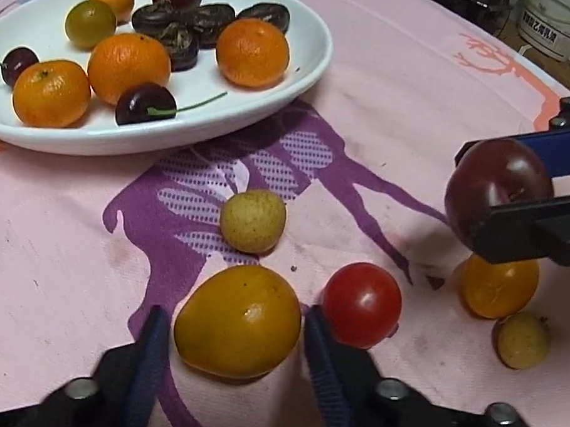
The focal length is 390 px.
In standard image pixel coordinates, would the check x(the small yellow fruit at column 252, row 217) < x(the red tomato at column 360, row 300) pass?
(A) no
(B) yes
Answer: B
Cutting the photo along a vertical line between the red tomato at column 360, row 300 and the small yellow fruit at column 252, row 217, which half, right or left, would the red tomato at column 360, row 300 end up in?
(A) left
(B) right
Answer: B
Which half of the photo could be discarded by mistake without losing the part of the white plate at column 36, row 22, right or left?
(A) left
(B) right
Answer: B
